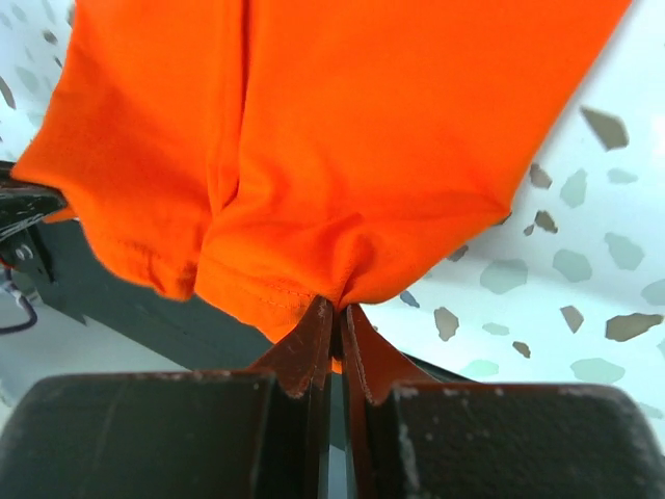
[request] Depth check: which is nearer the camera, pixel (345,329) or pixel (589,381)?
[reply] Looking at pixel (345,329) and pixel (589,381), what sits nearer the lens is pixel (345,329).
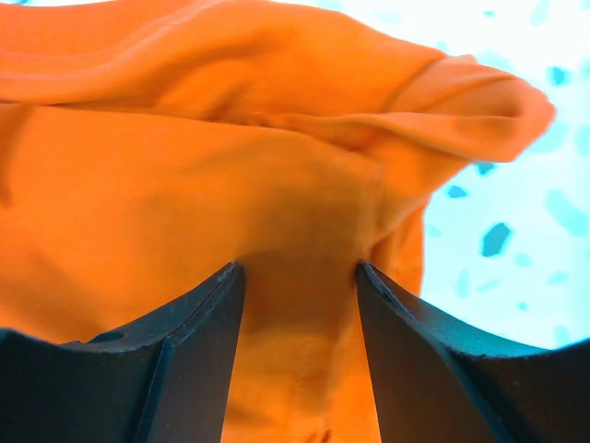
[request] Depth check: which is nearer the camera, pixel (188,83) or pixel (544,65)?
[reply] Looking at pixel (188,83) and pixel (544,65), what sits nearer the lens is pixel (188,83).
